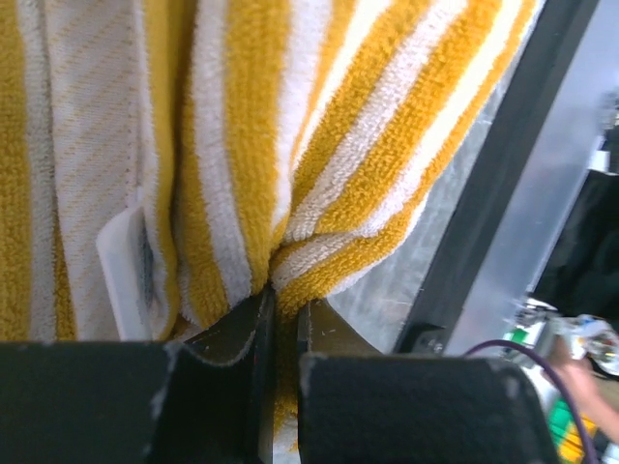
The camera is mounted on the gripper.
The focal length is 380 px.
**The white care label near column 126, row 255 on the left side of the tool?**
yes

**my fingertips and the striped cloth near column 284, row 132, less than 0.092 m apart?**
yes

